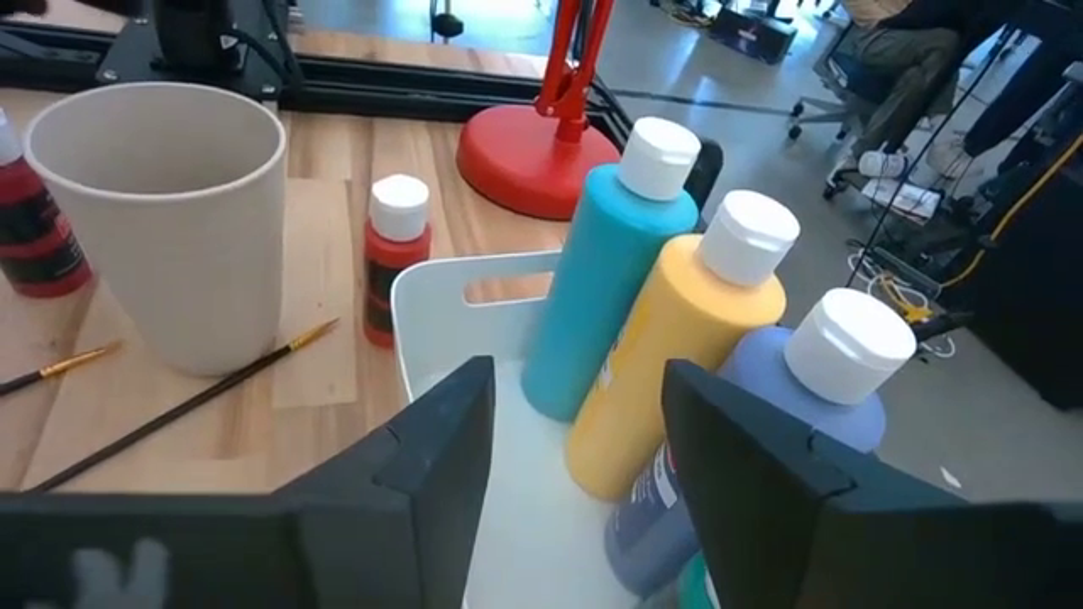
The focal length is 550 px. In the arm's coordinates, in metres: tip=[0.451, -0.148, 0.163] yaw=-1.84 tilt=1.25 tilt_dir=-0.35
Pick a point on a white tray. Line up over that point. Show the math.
White tray: at (442, 300)
Going straight down, the gripper lands: below the image
Gap right in the image ≈ -0.036 m
Gap up in the image ≈ 0.139 m
Image right, in the arm's axes = (cos(yaw), sin(yaw)) = (cos(-1.84), sin(-1.84)) = (-0.266, -0.964)
Image up, in the arm's axes = (-sin(yaw), cos(yaw)) = (0.964, -0.266)
Move = gap right × image right + gap up × image up = -0.036 × (-0.266, -0.964) + 0.139 × (0.964, -0.266) = (0.144, -0.002) m
Goal = tip + move = (0.451, -0.148) + (0.144, -0.002) = (0.595, -0.150) m
Length of the move = √(0.144² + (-0.002)²) = 0.144 m
Lined up before the move (within 0.02 m)? 0.144 ≥ 0.02, so no
